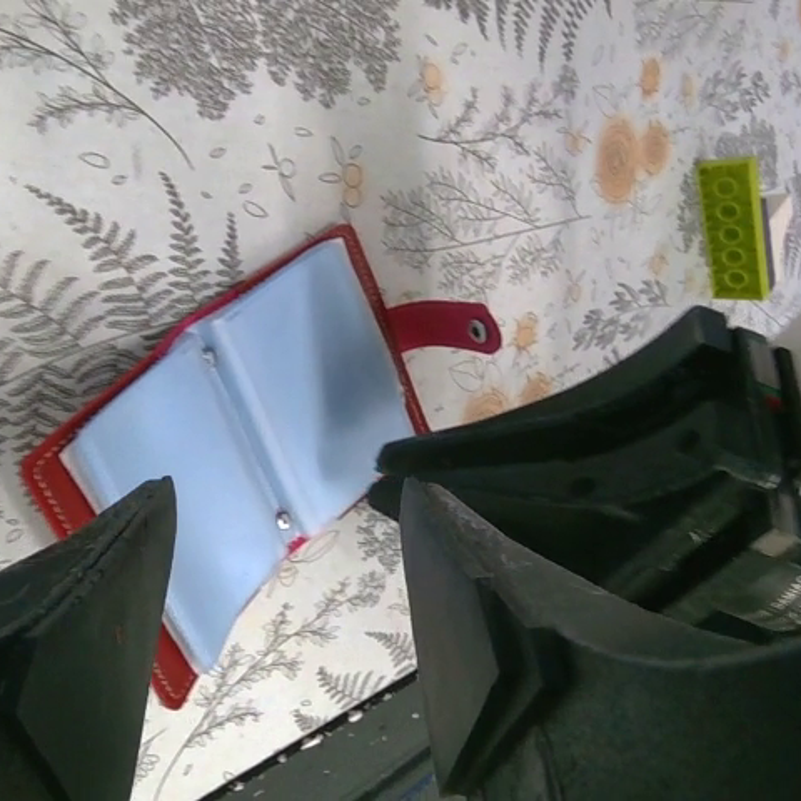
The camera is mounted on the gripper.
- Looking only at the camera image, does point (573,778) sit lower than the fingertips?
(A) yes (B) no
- (A)
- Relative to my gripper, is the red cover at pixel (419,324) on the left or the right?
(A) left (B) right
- (B)
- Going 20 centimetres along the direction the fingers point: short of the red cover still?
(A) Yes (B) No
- (B)
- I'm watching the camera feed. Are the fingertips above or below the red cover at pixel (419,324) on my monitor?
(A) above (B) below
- (B)
